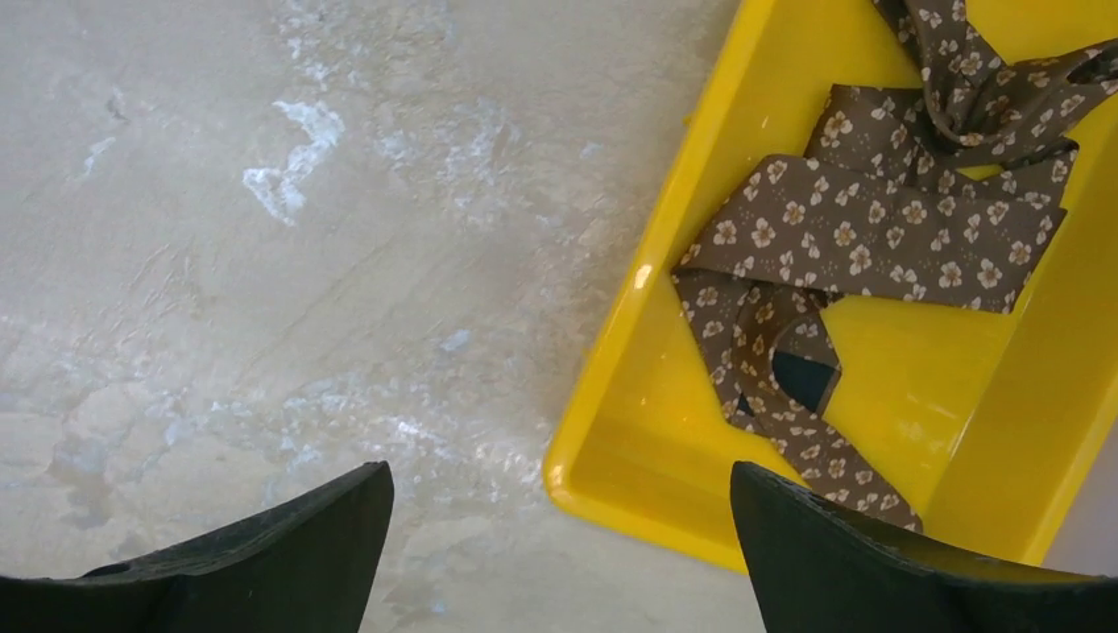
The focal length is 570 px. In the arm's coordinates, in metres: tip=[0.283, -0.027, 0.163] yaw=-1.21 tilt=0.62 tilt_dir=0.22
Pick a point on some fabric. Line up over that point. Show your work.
Fabric: pixel (856, 218)
Spot straight below the gripper: (531, 355)
Offset right in the picture: about 0.159 m
Offset up in the picture: about 0.069 m
Picture right, in the arm's axes = (cos(yaw), sin(yaw)) = (cos(-1.21), sin(-1.21)) = (0.353, -0.936)
Picture up, in the arm's axes = (-sin(yaw), cos(yaw)) = (0.936, 0.353)
Move = offset right * picture right + offset up * picture up = 0.159 * (0.353, -0.936) + 0.069 * (0.936, 0.353) = (0.121, -0.124) m
Goal = tip + move = (0.283, -0.027) + (0.121, -0.124) = (0.404, -0.151) m
Distance to move = sqrt(0.121^2 + (-0.124)^2) = 0.173 m
Lined up already (within 0.02 m)? 0.173 >= 0.02, so no
